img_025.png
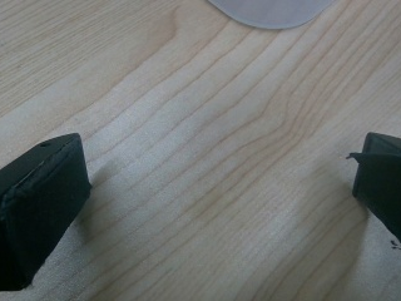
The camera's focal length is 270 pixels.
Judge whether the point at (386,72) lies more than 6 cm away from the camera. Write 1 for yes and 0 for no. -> 1
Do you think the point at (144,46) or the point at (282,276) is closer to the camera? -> The point at (282,276), I think.
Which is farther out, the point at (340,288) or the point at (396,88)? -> The point at (396,88) is the more distant one.
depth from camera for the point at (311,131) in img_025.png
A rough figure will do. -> That's 11 cm.
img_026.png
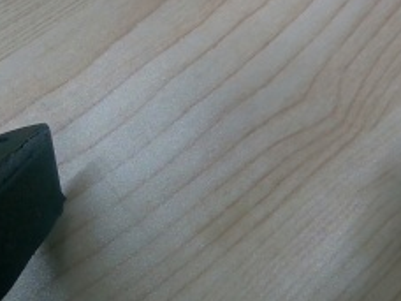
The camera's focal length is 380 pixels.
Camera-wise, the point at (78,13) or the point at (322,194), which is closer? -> The point at (322,194), it seems.
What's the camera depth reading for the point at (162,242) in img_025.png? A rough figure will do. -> 9 cm or so.
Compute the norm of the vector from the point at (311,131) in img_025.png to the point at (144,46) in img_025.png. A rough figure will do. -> I get 8 cm.
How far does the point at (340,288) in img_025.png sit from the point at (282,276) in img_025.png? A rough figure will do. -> Close to 2 cm.
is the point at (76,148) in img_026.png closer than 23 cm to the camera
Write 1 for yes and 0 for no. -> 1
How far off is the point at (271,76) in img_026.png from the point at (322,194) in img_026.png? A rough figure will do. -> Approximately 4 cm.
